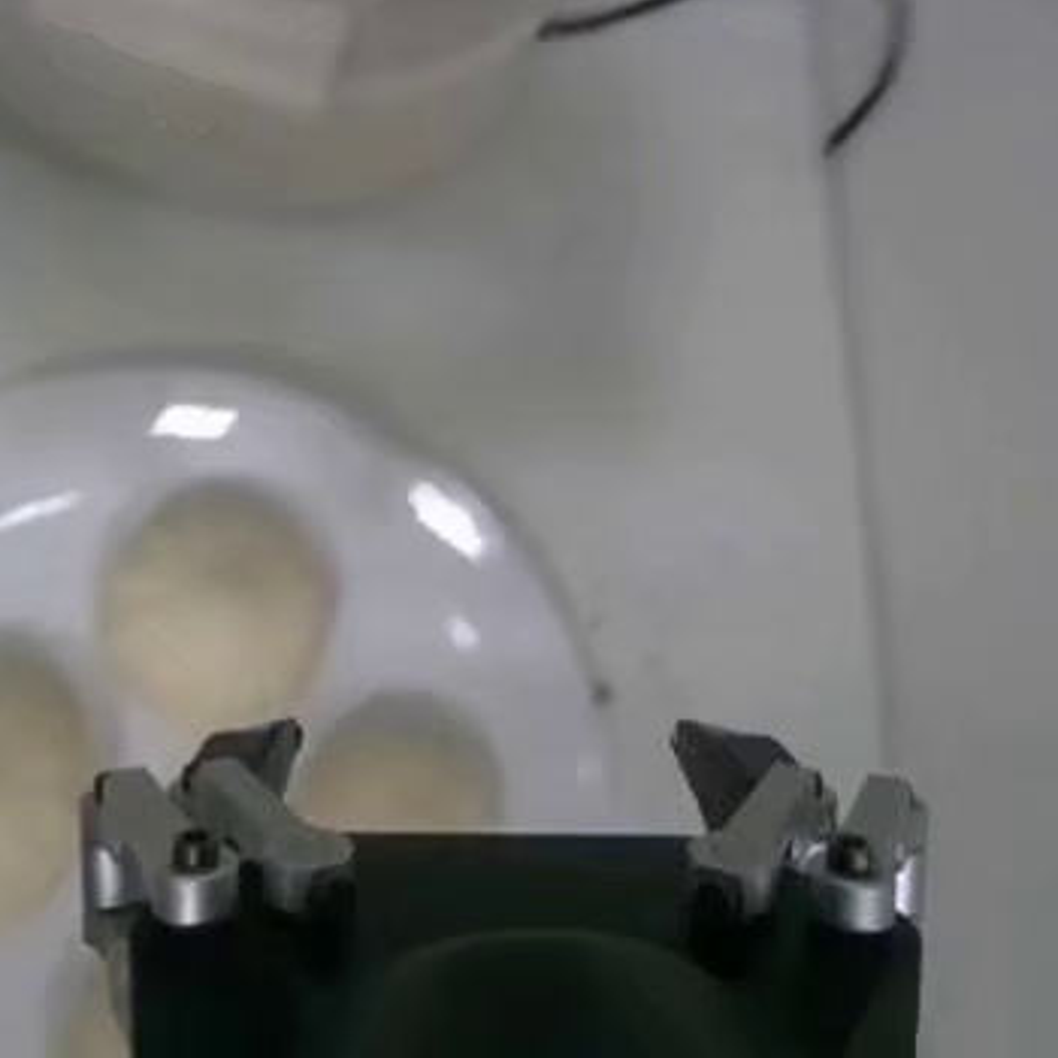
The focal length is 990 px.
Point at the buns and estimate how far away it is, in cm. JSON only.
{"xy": [210, 603], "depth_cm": 34.3}
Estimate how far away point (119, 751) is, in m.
0.327
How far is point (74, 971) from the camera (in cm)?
31.4
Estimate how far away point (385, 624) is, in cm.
35.7
